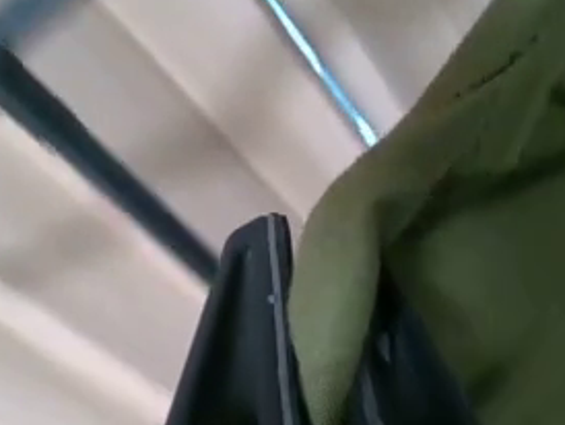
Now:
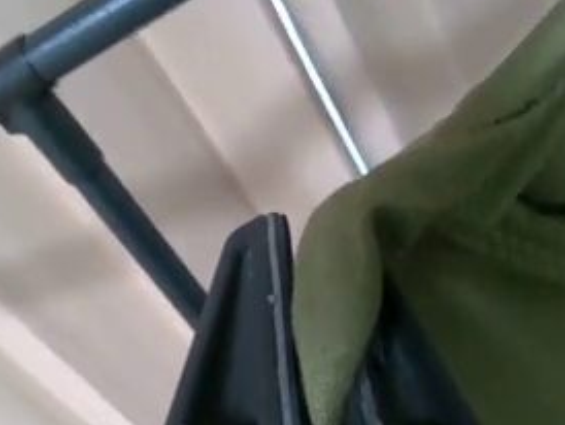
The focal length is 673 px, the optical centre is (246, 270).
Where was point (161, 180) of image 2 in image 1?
[150, 144]
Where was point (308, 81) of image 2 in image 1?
[276, 21]
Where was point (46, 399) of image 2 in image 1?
[72, 377]
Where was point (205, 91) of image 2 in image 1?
[176, 48]
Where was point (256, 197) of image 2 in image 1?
[245, 149]
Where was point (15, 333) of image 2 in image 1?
[31, 316]
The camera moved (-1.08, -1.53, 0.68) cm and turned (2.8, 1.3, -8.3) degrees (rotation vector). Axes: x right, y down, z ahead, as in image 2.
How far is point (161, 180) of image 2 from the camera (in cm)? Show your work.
In image 1: (150, 144)
Lens distortion: small
Corrected for the turn = (150, 144) rotated by (-2.8, -1.3, 8.3) degrees = (152, 164)
Parallax in y = 164 - 180 = -16 px
Pixels from centre = 164 - 270 = -106 px
Depth = (focal length × move down - pixels from centre × move ahead) / parallax = (673 × (-1.53) - (-106) × 0.68) / (-16) = (-1029.69 - (-72.08)) / (-16) = -957.61 / (-16) = 59.9 cm
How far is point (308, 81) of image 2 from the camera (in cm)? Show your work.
In image 1: (276, 21)
Lens distortion: small
Corrected for the turn = (276, 21) rotated by (-2.8, -1.3, 8.3) degrees = (293, 64)
Parallax in y = 64 - 81 = -17 px
Pixels from centre = 64 - 270 = -206 px
Depth = (focal length × move down - pixels from centre × move ahead) / parallax = (673 × (-1.53) - (-206) × 0.68) / (-17) = (-1029.69 - (-140.08)) / (-17) = -889.61 / (-17) = 52.3 cm
